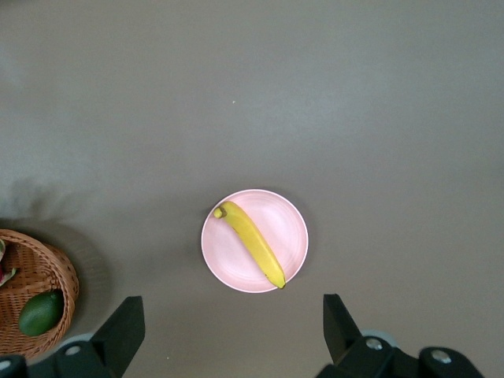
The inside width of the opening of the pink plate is 180 mm.
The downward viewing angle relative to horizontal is 83 degrees.
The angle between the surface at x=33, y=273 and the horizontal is 3 degrees.
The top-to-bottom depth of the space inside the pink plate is 15 mm.
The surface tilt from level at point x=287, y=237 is 10 degrees.
